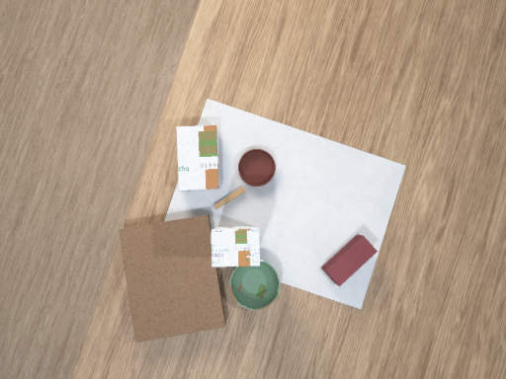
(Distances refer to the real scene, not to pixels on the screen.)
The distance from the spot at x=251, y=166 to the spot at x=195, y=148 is 0.12 m.
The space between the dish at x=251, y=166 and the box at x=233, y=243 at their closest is 0.08 m.
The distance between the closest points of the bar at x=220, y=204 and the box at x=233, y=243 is 0.03 m.
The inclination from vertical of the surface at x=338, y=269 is 90 degrees.
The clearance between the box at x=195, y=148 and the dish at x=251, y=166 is 0.04 m.
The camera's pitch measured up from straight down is 4 degrees.
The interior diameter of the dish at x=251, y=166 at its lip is 0.07 m.
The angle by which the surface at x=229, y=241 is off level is 0 degrees.
